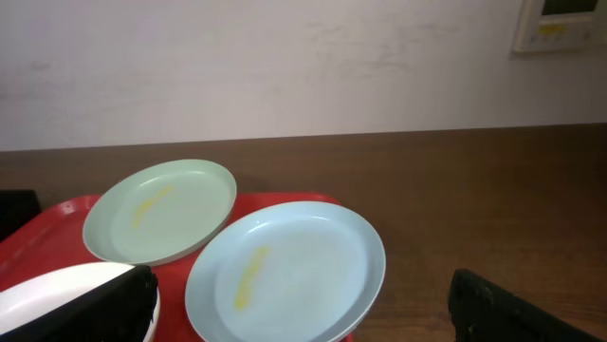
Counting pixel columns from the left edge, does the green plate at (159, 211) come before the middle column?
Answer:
yes
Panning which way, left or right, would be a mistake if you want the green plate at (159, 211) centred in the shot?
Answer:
right
